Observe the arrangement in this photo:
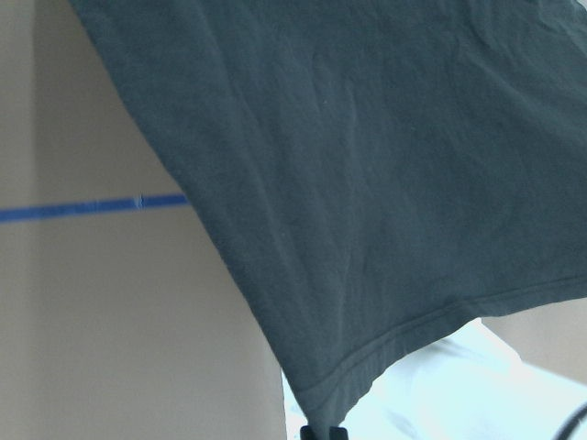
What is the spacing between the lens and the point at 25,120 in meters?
0.311

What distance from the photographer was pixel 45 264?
0.320 metres

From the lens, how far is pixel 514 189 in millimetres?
358

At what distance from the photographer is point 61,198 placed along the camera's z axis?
324 mm

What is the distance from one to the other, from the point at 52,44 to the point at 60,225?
134 millimetres

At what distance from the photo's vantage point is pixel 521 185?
0.361 metres

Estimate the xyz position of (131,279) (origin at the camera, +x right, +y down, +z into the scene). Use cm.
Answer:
(-13.2, 4.6, 34.6)

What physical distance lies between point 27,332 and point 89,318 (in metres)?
0.043

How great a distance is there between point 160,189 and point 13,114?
115 millimetres

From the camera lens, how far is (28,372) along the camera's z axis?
0.321 meters

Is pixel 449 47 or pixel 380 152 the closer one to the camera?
pixel 380 152

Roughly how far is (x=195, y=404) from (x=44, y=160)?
23.5cm

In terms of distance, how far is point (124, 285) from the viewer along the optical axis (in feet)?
1.129

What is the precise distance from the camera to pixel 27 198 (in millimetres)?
315

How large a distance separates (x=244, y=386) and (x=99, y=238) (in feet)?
0.593

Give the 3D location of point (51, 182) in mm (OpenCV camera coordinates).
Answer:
(-183, -30, 321)

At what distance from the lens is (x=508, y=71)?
15.69 inches

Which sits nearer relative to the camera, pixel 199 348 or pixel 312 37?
pixel 312 37

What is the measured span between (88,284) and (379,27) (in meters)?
0.318

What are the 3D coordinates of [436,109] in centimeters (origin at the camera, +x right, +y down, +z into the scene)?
(12.1, -9.6, 36.2)

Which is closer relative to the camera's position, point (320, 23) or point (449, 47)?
point (320, 23)
